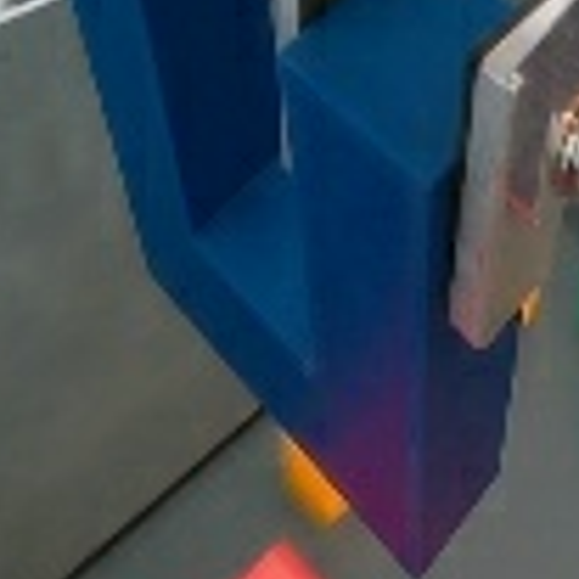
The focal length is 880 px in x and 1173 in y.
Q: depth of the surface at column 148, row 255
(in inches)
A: 9.2 inches.
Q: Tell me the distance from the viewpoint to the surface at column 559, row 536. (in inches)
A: 19.2 inches.
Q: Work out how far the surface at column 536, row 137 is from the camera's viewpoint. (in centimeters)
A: 11.1 centimeters.
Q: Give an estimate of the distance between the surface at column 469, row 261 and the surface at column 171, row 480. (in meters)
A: 0.389 meters.
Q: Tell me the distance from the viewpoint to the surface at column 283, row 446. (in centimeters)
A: 52.4 centimeters.
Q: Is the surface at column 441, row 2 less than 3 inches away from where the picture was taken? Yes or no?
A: No.
